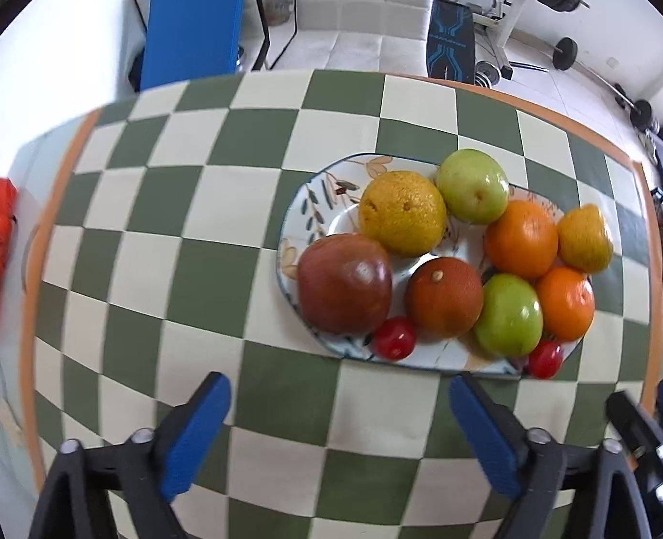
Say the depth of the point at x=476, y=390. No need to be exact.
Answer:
Approximately 4 in.
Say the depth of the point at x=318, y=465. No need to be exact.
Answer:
Approximately 8 in.
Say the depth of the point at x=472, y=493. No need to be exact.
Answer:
Approximately 7 in.
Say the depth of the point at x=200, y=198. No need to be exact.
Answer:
Approximately 10 in.
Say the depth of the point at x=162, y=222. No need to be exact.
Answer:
Approximately 10 in.
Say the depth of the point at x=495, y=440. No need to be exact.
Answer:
Approximately 3 in.
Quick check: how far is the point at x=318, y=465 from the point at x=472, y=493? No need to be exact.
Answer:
Approximately 6 in.
